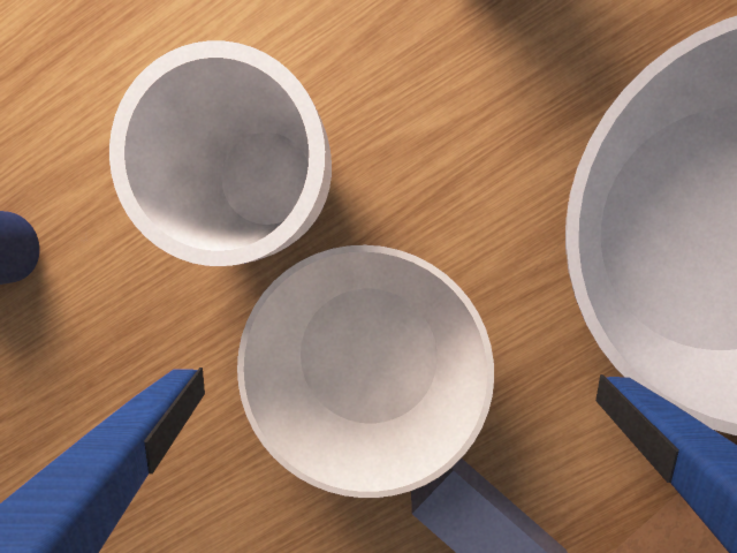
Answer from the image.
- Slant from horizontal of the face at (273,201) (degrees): 0
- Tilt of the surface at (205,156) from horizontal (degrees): 72
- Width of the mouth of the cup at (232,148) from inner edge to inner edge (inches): 2.2
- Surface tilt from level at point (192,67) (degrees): 88
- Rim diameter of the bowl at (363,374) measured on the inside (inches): 3.4
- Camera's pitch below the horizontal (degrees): 84
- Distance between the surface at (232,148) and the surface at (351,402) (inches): 4.5
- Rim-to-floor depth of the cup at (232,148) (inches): 2.0
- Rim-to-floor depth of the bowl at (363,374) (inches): 1.0
